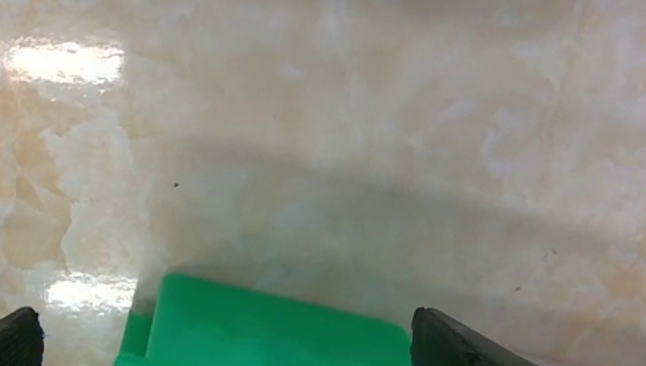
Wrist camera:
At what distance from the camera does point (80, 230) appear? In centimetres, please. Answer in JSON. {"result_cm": 23.5}
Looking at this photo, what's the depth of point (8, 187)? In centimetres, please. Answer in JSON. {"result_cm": 22.5}
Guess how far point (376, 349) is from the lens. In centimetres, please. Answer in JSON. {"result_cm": 24.0}
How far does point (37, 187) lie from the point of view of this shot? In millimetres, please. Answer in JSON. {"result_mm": 227}
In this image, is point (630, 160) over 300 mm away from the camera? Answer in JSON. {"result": false}
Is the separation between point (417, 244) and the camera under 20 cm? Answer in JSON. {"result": false}
